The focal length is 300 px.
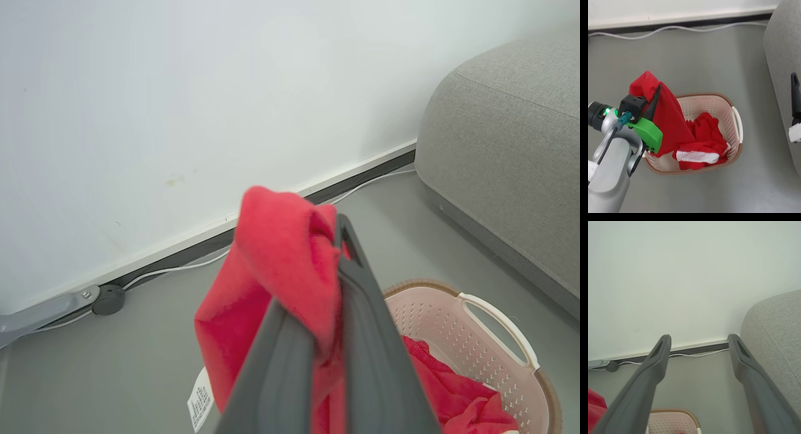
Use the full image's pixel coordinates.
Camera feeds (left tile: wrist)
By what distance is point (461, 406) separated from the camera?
1.074 ft

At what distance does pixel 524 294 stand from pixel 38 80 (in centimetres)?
75.5

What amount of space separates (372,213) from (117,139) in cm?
48.6

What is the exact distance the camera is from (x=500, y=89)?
37.2 cm

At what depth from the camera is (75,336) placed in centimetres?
54.5

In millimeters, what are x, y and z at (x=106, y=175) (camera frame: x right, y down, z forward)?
(-275, -62, 461)

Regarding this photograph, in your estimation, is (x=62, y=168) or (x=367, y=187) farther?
(x=367, y=187)

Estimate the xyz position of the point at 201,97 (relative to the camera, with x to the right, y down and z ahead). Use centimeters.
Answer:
(-13.2, -18.0, 44.9)

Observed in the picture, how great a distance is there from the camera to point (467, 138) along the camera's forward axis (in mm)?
421

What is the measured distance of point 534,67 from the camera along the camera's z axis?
14.16 inches

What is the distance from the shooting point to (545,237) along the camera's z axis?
0.359 meters

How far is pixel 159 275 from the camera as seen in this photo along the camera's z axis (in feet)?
1.997

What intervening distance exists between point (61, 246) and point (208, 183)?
25.1cm

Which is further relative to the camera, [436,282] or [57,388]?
[57,388]

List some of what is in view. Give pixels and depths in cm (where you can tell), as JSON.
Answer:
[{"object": "white label", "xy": [200, 404]}, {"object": "held garment", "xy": [281, 240]}, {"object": "basket", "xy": [498, 325]}, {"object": "seat", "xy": [565, 180], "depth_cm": 31.2}]

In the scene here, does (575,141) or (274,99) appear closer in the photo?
(575,141)

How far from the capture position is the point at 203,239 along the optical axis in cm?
60.2

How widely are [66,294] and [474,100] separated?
0.743m
